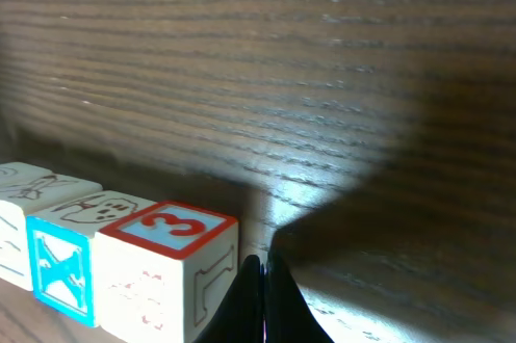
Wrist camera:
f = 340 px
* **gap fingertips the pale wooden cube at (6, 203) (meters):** 0.08
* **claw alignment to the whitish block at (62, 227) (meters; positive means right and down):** (-0.06, -0.01)
